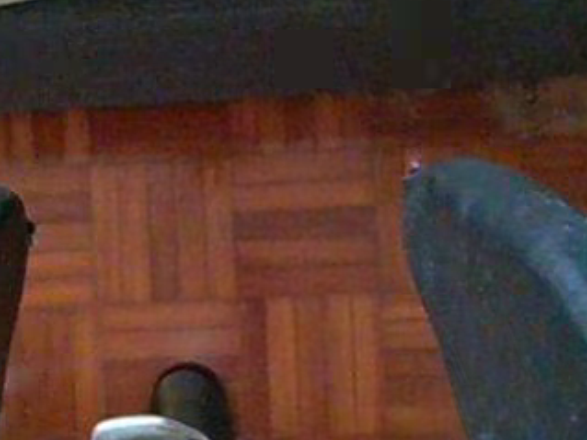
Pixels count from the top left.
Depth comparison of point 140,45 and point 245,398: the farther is point 245,398.
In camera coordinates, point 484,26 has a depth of 19.8 inches.
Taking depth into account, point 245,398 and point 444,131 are 11.6 inches apart.
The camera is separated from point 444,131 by 26.6 inches.
